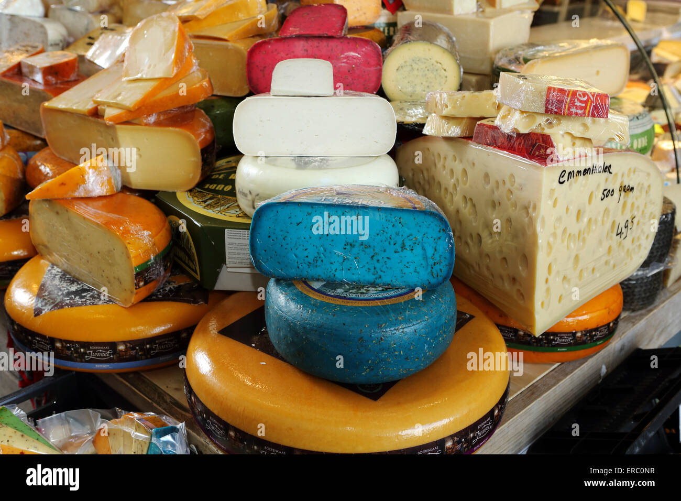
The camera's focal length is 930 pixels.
Set the gripper width for the plastic wrapped cheese at (421,62): how wide is it? Answer in a sentence.
=> The plastic wrapped cheese at (421,62) is roughly 0.15 m across.
Which has more distance from the camera: the white cheese block at (537,222) or the plastic wrapped cheese at (421,62)? Answer in a sentence.
=> Checking the plastic wrapped cheese at (421,62) against the white cheese block at (537,222), the farther from the camera turns out to be the plastic wrapped cheese.
how far away is the triangular cheese wedge at (81,181) from the plastic wrapped cheese at (421,62)
Answer in a sentence.
=> From the plastic wrapped cheese at (421,62) to the triangular cheese wedge at (81,181) it is 0.60 m.
